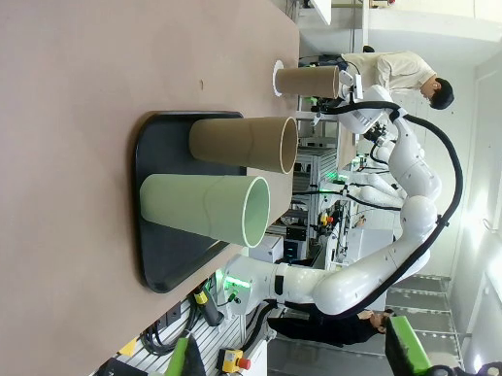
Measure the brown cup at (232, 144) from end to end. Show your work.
True span ≈ 16.7 cm
Edges: (189, 144), (296, 144)
Span in pixels = 296 − 189 = 107 px
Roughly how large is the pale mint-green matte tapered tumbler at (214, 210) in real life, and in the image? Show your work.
True span ≈ 16.9 cm
Edges: (141, 208), (269, 212)
Span in pixels = √((269 − 141)² + (212 − 208)²) = 128 px
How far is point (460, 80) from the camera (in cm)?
442.1
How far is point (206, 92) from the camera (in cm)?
56.3
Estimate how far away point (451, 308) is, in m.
4.446
